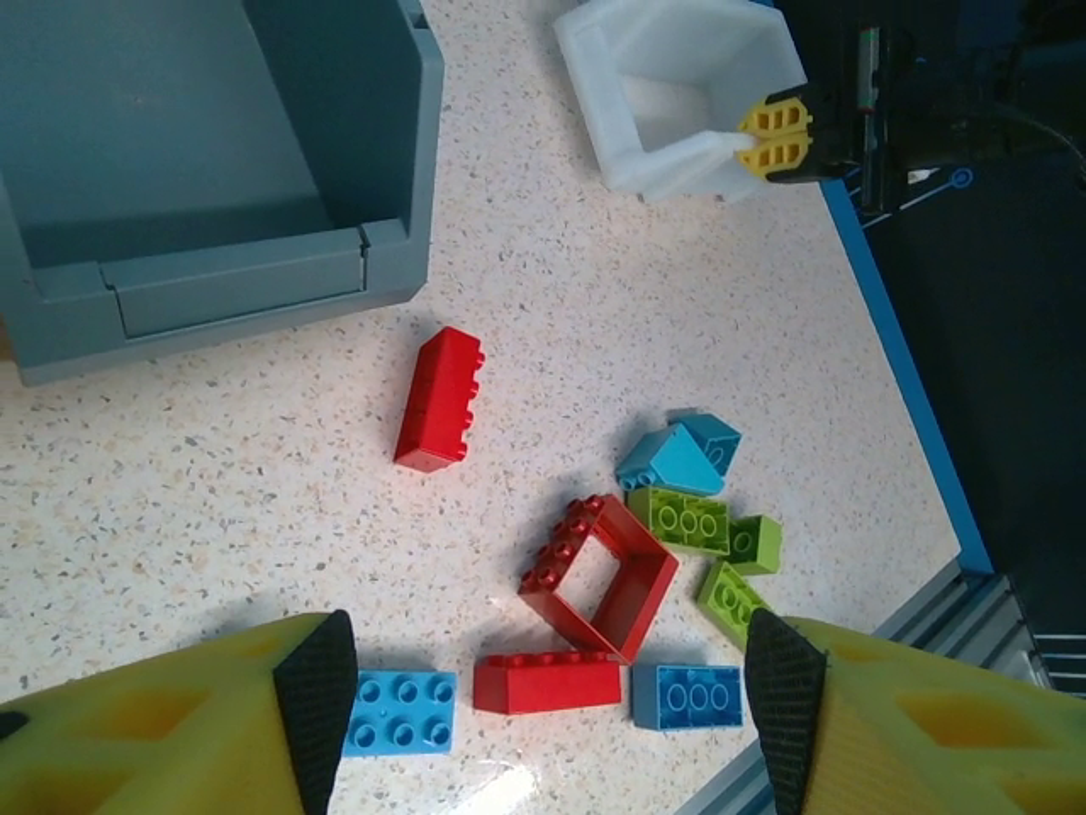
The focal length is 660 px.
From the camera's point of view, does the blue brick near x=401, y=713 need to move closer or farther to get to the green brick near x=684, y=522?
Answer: farther
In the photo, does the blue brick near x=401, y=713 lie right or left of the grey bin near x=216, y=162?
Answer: right
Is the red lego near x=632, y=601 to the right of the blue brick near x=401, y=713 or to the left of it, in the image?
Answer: right
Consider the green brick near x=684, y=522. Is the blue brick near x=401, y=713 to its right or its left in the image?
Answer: left
